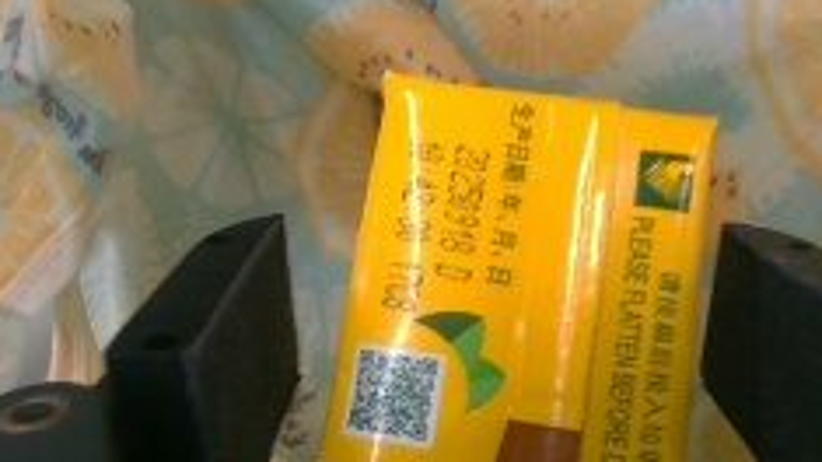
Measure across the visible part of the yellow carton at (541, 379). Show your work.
Real size ~ 3.8 cm
Edge pixels: (340, 351), (686, 400)
Size in the image = sqrt((686 - 340)**2 + (400 - 351)**2) = 349 px
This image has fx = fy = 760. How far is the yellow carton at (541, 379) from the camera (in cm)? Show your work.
Depth = focal length * real size / size in the image = 760 * 3.8 / 349 = 8.3 cm
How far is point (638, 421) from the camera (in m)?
0.08
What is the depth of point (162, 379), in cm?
7.4
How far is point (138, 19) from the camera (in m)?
0.15
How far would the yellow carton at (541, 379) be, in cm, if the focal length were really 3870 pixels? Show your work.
Depth = focal length * real size / size in the image = 3870 * 3.8 / 349 = 42.1 cm
